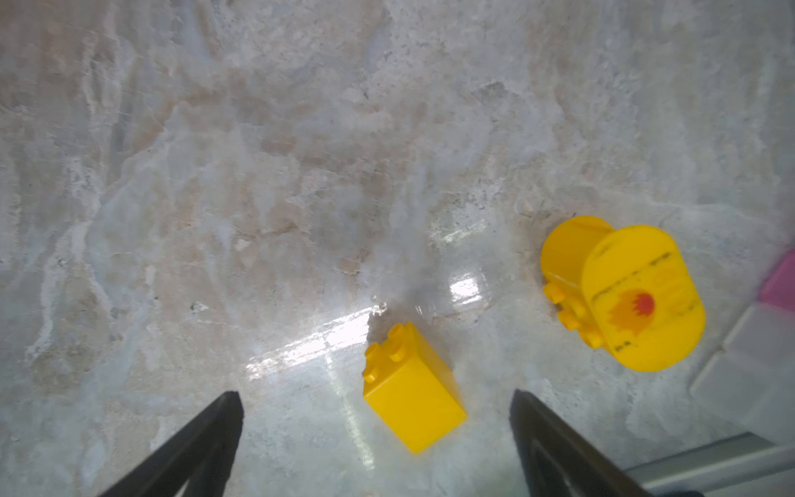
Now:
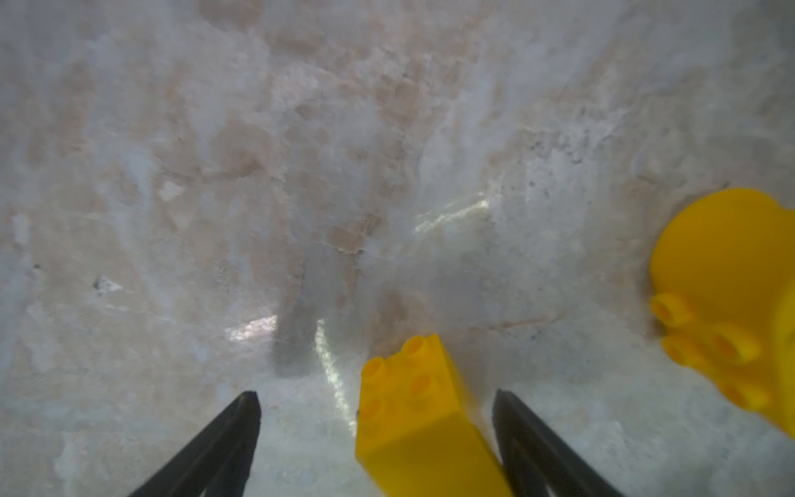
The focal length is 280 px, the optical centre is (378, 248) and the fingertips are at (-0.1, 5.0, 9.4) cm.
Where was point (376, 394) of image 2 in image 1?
[372, 363]
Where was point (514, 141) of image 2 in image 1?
[442, 200]
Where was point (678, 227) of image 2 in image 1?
[549, 241]
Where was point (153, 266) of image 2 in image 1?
[229, 292]
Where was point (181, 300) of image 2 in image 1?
[246, 313]
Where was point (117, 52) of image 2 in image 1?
[215, 171]
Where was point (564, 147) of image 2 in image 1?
[473, 201]
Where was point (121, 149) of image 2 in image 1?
[214, 223]
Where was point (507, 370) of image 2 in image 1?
[462, 345]
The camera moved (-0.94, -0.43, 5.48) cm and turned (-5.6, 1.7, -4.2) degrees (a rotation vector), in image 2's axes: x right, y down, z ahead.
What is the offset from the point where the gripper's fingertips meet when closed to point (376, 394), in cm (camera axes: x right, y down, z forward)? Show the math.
Match in image 1: (372, 363)
Lens distortion: small
With the camera's turn undone = (372, 363) rotated by (5.6, -1.7, 4.2) degrees = (357, 331)
Parallax in y = 331 − 394 = -63 px
Pixels from centre = 331 − 248 = 83 px
Depth = (focal length × move down − pixels from centre × move ahead) / parallax = (280 × (-0.43) − 83 × 5.48) / (-63) = (-120.4 − 454.84) / (-63) = -575.24 / (-63) = 9.1 cm
Right of the camera ≈ 0.0 cm
Down from the camera ≈ 4.5 cm
From the fingertips = (right, down, depth) − fingertips = (0.0, 4.5, 9.1) − (-0.1, 5.0, 9.4) = (0.1, -0.5, -0.3) cm
Is that point where the fingertips would close? yes
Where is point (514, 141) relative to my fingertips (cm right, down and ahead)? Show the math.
Match in image 1: (442, 200)
Lens distortion: small
With the camera's turn undone = (442, 200) rotated by (5.6, -1.7, 4.2) degrees = (439, 176)
Parallax in x = 439 − 514 = -75 px
Pixels from centre = 439 − 378 = 61 px
Depth = (focal length × move right − pixels from centre × move ahead) / parallax = (280 × (-0.94) − 61 × 5.48) / (-75) = (-263.2 − 334.28) / (-75) = -597.48 / (-75) = 8.0 cm
Right of the camera = (x − centre x) × depth / focal length = (514 − 378) × 8.0 / 280 = 3.9 cm
Down from the camera = (y − centre y) × depth / focal length = (141 − 248) × 8.0 / 280 = -3.1 cm
From the fingertips = (right, down, depth) − fingertips = (3.9, -3.1, 8.0) − (-0.1, 5.0, 9.4) = (4.0, -8.1, -1.4) cm
Is that point where the fingertips would close? no
